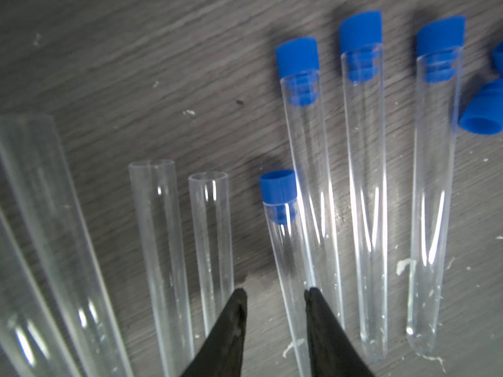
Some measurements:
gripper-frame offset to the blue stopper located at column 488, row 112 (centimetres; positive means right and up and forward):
9.5, 7.3, 3.2
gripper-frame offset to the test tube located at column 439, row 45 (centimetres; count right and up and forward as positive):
6.7, 9.6, 3.4
